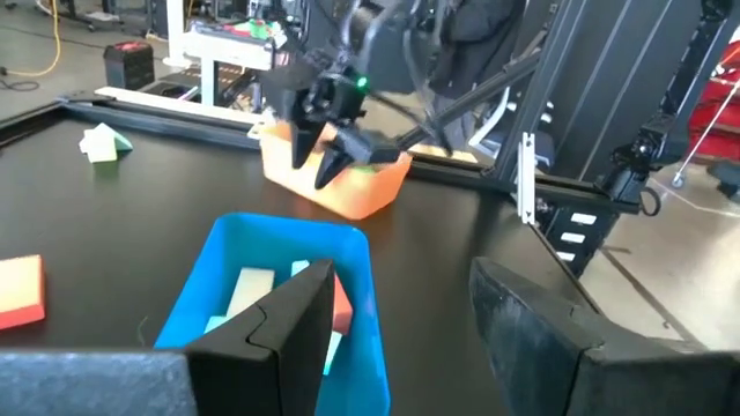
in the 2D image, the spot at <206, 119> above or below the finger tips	above
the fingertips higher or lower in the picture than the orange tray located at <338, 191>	lower
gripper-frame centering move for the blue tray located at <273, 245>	10 cm left and 8 cm down
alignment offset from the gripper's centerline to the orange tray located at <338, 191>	5 cm left and 8 cm down
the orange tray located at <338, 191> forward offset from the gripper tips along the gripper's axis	35 cm
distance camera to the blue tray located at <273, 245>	33 cm
